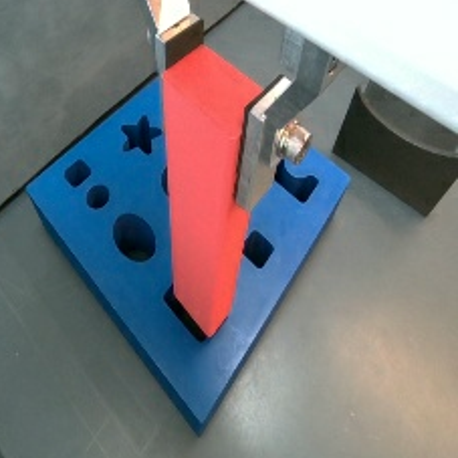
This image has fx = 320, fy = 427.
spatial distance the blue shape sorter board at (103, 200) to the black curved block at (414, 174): 0.337 m.
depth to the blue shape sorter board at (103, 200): 0.324 m.
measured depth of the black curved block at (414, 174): 0.345 m.
